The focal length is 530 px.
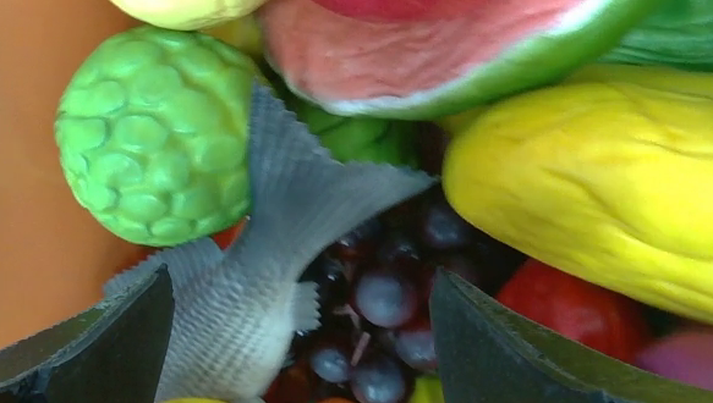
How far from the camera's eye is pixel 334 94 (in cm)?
15.4

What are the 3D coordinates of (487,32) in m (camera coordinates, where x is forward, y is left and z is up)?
(0.123, -0.029, 0.038)

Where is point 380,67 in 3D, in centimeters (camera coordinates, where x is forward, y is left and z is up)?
(14.4, -0.6, 3.6)

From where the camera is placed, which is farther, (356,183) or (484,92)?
(356,183)

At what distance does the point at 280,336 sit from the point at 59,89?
11.4cm

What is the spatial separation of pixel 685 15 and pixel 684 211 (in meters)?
0.066

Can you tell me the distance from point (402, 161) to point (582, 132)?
84 millimetres

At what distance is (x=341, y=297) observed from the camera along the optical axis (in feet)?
0.661

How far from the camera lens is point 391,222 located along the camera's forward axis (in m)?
0.189

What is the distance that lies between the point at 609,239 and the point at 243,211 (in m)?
0.105

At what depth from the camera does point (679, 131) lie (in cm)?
11.0

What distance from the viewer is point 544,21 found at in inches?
4.55

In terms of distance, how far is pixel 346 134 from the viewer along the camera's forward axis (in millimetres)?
185

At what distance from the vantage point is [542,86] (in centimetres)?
13.3

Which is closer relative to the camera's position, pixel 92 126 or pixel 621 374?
pixel 621 374

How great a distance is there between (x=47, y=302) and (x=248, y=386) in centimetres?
8.3

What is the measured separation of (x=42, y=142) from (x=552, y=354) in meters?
0.164

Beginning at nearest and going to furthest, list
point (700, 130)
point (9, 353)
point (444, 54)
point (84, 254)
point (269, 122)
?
1. point (9, 353)
2. point (700, 130)
3. point (444, 54)
4. point (269, 122)
5. point (84, 254)

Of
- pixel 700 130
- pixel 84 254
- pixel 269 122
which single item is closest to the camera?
pixel 700 130

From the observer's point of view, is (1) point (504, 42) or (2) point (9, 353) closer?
(2) point (9, 353)

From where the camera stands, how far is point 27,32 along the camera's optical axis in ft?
0.501

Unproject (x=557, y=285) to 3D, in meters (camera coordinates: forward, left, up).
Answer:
(0.150, -0.055, -0.023)

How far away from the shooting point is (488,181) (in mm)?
129
